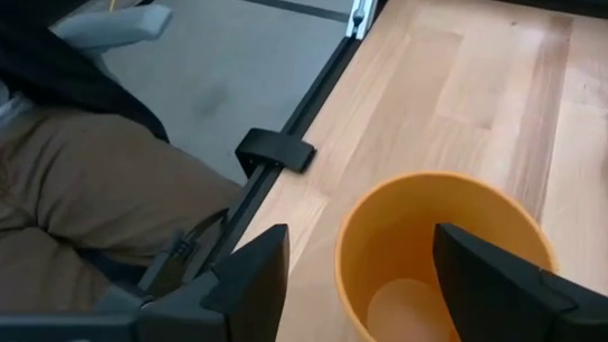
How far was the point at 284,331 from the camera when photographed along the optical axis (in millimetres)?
215

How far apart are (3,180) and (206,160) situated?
0.791 metres

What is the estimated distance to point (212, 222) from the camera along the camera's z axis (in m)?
0.249

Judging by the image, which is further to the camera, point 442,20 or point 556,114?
point 442,20

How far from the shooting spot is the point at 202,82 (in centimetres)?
159.1

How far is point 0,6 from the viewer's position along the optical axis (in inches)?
21.37

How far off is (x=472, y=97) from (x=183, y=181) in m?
0.466

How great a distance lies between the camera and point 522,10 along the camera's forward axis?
0.355 m

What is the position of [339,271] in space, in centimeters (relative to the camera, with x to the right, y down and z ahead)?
(1.3, 3.6, 12.8)

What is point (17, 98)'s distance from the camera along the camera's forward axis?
2.013 feet

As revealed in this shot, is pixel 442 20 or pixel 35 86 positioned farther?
pixel 35 86

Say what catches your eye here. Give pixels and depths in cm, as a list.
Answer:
- black frame rail (315, 98): 31.9 cm
- orange cup (391, 247): 18.8 cm

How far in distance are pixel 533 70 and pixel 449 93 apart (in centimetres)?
8.1

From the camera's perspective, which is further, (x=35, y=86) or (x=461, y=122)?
(x=35, y=86)

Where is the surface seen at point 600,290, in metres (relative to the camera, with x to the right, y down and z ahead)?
(0.178, 0.071, 0.203)

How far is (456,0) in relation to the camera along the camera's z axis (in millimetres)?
376

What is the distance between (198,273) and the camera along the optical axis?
0.796ft

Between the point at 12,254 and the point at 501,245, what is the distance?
0.652 metres
